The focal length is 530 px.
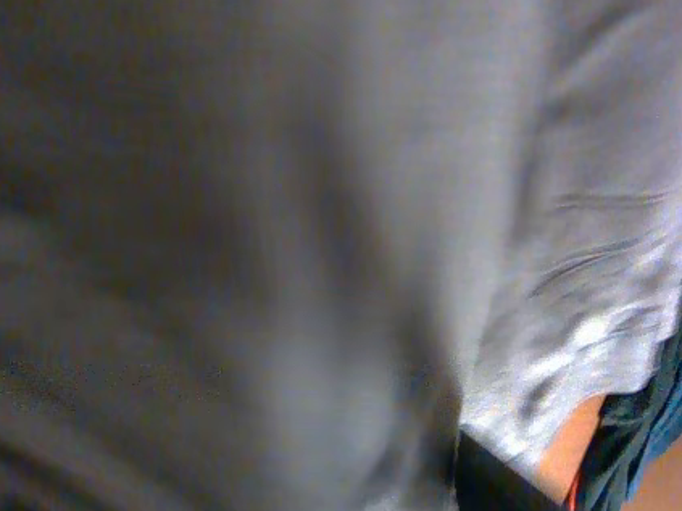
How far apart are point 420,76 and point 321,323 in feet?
0.205

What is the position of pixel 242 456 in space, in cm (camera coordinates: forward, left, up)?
(10.6, 2.1, -4.2)

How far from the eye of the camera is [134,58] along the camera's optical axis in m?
0.074

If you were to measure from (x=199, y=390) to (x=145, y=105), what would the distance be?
54mm

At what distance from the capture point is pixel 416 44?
0.122m

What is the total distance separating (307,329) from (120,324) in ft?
0.139

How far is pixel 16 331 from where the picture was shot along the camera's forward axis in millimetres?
73

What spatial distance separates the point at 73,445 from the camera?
8.1cm

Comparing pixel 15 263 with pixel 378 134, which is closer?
pixel 15 263

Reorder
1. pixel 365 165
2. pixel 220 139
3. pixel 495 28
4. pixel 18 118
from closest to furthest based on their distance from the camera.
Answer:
1. pixel 18 118
2. pixel 220 139
3. pixel 365 165
4. pixel 495 28

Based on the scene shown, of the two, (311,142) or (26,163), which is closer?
(26,163)

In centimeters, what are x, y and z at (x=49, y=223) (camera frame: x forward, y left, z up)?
(7.3, 4.3, 0.5)

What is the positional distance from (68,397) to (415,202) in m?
0.095

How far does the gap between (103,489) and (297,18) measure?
89 millimetres

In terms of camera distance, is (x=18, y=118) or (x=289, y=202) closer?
(x=18, y=118)

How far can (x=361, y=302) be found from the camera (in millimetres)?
130

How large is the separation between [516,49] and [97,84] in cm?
12.3

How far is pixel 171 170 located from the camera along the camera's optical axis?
8.5 centimetres

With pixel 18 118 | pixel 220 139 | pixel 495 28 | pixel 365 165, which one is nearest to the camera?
pixel 18 118

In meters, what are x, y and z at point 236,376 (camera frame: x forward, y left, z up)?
(0.104, 0.021, -0.024)

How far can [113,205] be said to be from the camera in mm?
79

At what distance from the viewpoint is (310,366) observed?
0.378 ft

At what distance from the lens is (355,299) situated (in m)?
0.127
